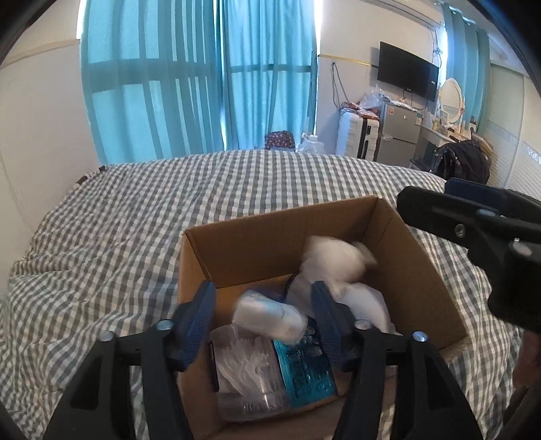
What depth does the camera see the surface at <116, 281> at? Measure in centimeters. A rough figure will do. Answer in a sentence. The range from the camera to the surface at <116, 281> is 24 cm.
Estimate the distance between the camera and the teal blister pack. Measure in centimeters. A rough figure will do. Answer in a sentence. The depth at the teal blister pack is 16 cm.
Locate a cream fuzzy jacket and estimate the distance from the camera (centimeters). This photo doesn't show any cream fuzzy jacket.
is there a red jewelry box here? no
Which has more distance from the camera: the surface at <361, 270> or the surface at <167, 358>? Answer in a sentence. Seen from the camera, of the surface at <167, 358> and the surface at <361, 270> the further one is the surface at <361, 270>.
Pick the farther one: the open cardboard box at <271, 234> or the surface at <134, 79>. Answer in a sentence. Ranking the open cardboard box at <271, 234> and the surface at <134, 79> by depth, the farther comes out as the surface at <134, 79>.
